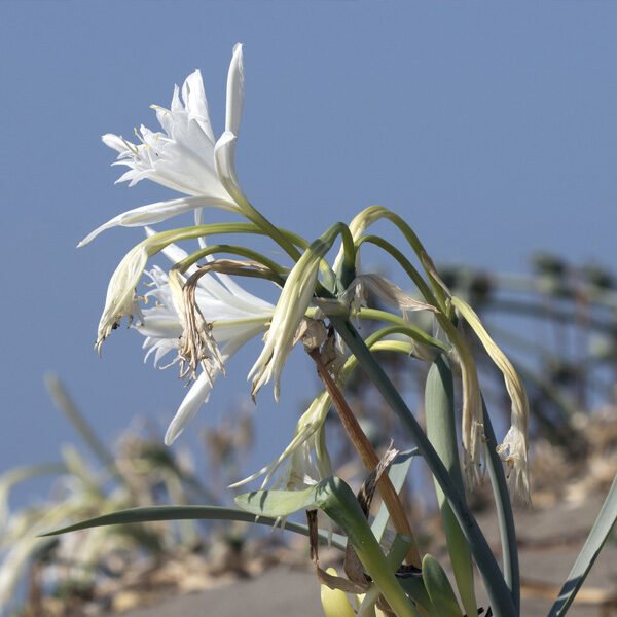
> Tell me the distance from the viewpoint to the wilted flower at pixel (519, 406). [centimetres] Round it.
around 53 cm
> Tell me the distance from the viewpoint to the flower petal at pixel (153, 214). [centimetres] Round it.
around 52 cm
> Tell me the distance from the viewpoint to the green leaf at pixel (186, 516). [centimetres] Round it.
around 54 cm
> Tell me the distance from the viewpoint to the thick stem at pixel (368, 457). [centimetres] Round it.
around 54 cm
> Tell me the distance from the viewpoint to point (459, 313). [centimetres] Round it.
around 55 cm
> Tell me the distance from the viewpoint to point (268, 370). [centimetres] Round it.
around 49 cm
